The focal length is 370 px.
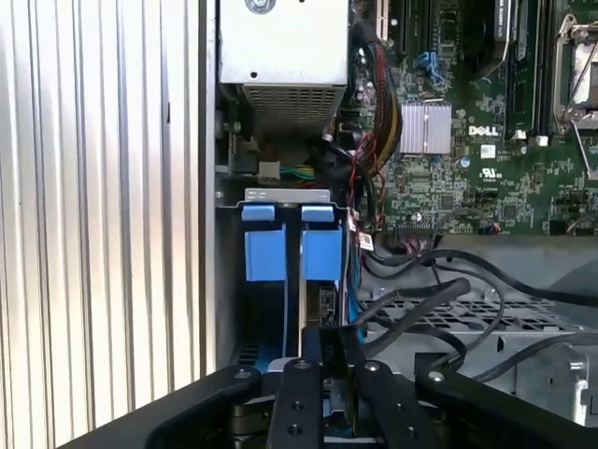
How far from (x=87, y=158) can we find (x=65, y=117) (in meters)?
0.041

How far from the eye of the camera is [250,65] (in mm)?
178

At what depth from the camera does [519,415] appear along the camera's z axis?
0.083 metres

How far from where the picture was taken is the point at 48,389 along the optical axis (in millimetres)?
339

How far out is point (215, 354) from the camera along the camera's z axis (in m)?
0.189

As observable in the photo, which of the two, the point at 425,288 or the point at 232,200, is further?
the point at 425,288

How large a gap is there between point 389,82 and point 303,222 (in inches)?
4.97

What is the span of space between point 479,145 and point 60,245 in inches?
15.37

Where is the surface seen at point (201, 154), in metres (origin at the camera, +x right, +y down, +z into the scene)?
(-0.048, -0.037, 0.182)

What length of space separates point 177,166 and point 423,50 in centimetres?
24.1

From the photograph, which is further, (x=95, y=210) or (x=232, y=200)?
(x=95, y=210)

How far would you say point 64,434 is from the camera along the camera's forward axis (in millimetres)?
342

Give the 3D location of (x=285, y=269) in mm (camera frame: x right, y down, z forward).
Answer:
(-7, 21, 197)

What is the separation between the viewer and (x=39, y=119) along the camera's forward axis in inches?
12.97

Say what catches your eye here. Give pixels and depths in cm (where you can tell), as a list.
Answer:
- disk (322, 266): 19.4 cm
- motherboard (467, 141): 32.8 cm
- black wire (426, 301)

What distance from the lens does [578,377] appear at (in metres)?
0.199

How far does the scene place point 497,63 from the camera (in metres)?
0.265

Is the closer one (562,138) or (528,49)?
(528,49)
